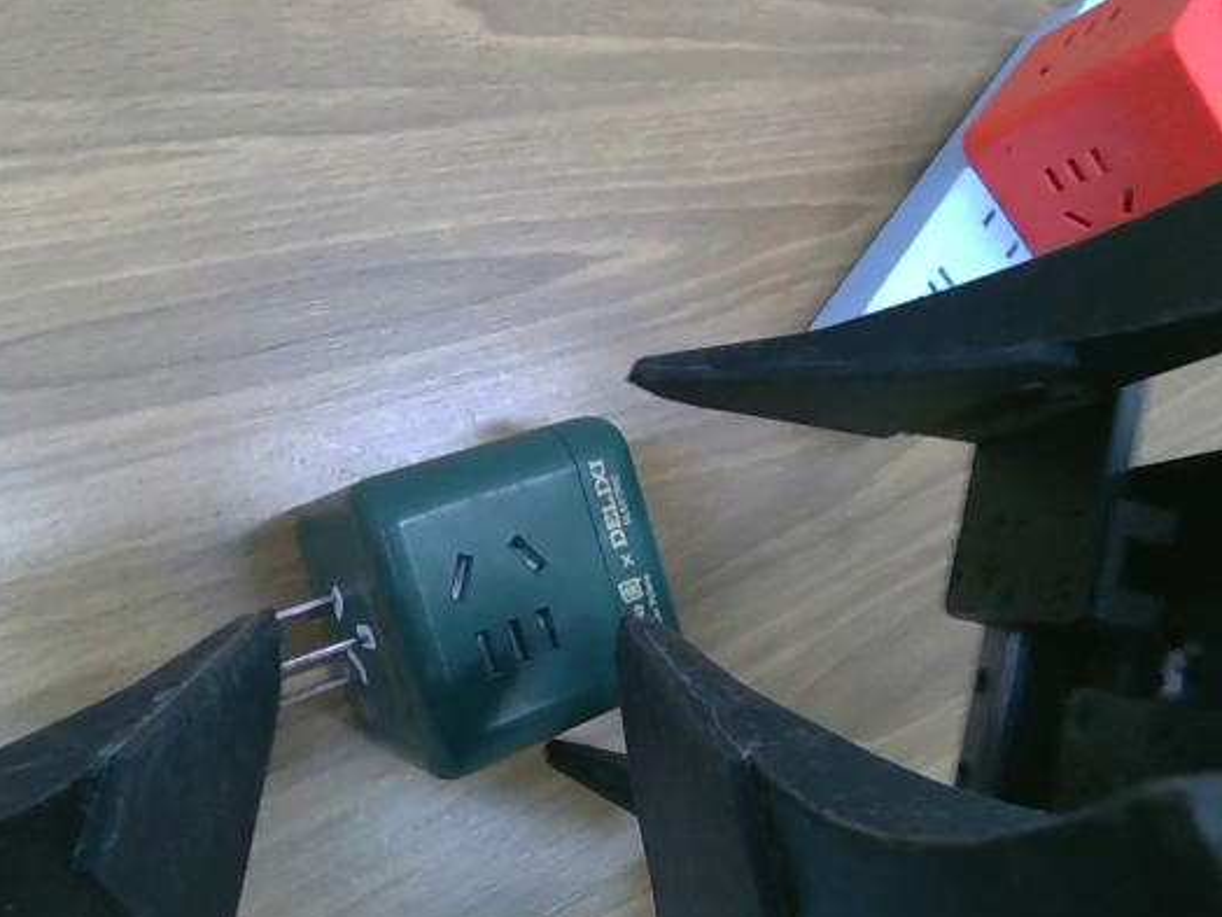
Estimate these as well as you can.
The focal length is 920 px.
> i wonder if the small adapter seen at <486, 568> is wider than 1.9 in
Yes.
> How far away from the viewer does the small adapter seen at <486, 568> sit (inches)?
Roughly 6.5 in.
